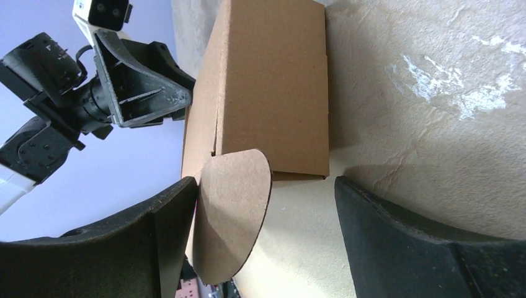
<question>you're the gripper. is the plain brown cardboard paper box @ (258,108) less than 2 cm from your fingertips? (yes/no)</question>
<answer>No.</answer>
